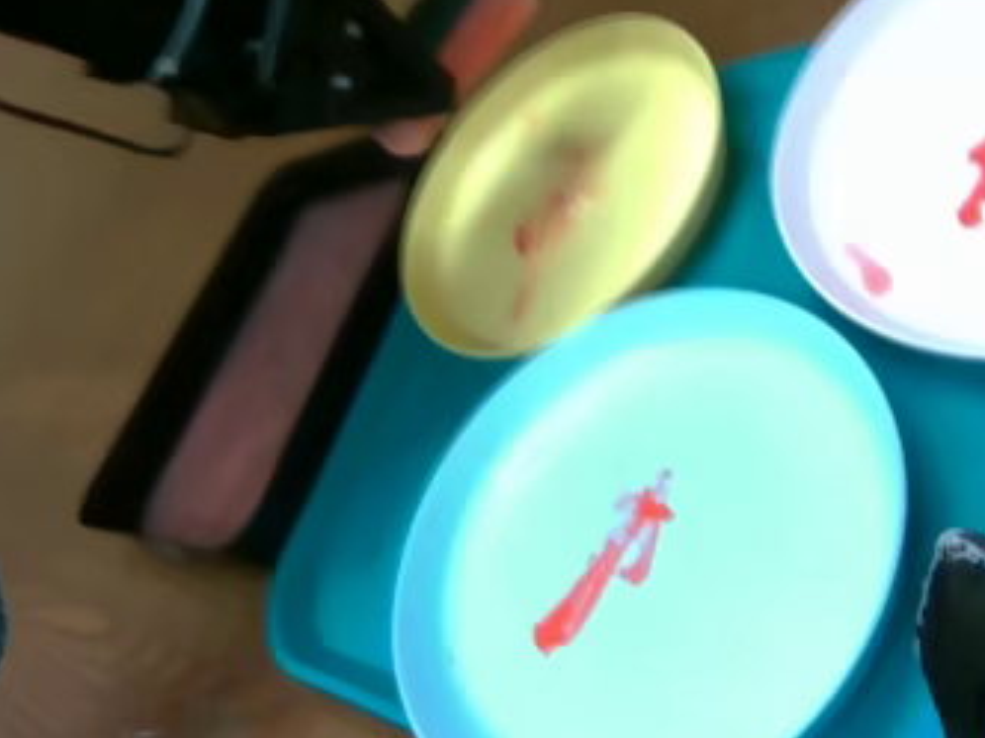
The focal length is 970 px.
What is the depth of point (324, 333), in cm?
56.4
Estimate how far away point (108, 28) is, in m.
0.317
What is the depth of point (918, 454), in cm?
28.5
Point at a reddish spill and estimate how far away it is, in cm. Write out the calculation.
Pixel: (648, 508)
Edge pixels: (562, 644), (669, 484)
Span in the image = sqrt((669 - 562)^2 + (644 - 484)^2) = 192 px
Real span: about 6.4 cm
Depth = focal length * real span / span in the image = 970 * 6.4 / 192 = 32.3 cm
